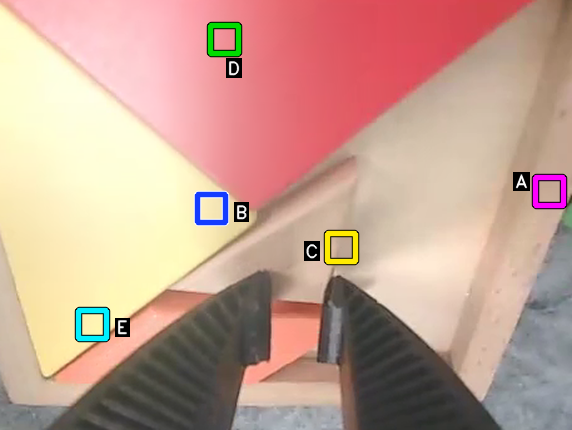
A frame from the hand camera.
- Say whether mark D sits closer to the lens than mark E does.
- yes
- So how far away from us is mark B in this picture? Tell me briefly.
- Looks like 4 in.
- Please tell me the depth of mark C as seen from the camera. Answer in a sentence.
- It's about 5 in away.
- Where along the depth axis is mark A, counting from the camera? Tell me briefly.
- Approximately 4 in.
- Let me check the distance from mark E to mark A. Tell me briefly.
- Looks like 4 in.
